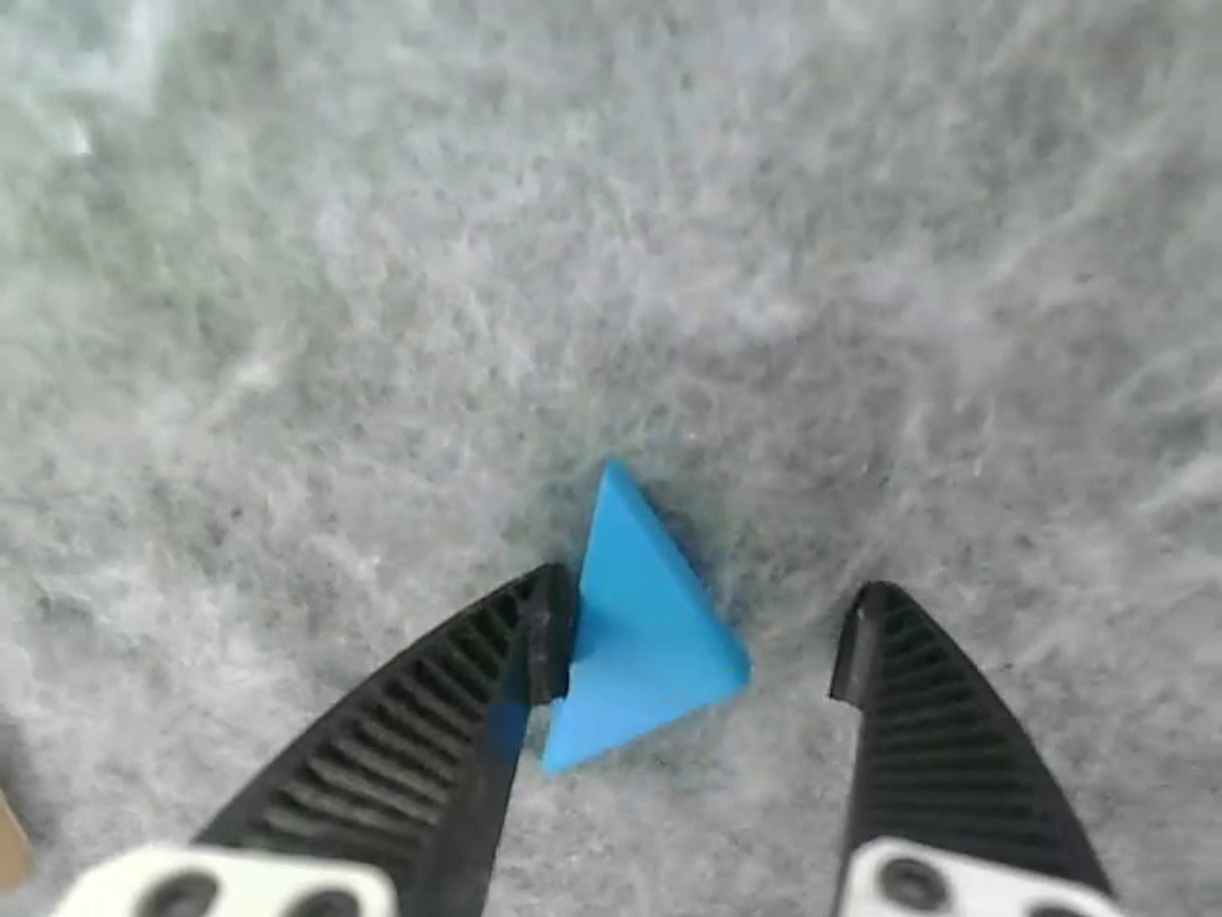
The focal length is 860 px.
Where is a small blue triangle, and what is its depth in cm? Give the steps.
Pixel: (640, 619)
Edge pixels: (579, 616), (743, 650)
Size in pixels = sqrt((743 - 579)**2 + (650 - 616)**2) = 167 px
Physical size ~ 2.2 cm
Distance = focal length * physical size / size in pixels = 860 * 2.2 / 167 = 11.3 cm
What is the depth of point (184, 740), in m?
0.129
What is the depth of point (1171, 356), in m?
0.108
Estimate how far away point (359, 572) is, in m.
0.119
